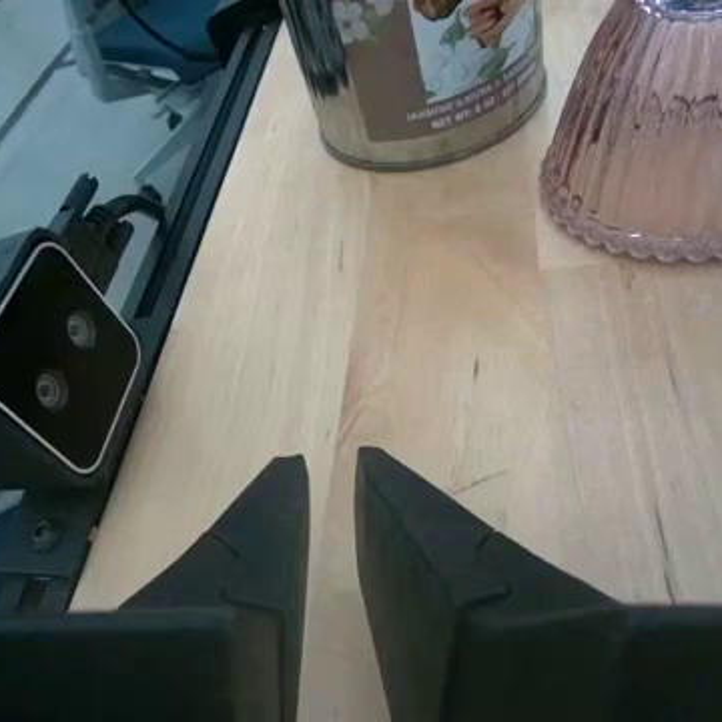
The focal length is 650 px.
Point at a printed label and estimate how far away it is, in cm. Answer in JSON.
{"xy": [442, 53], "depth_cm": 18.1}
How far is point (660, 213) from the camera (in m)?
0.149
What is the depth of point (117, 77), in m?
1.576
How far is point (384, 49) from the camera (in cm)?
18.1
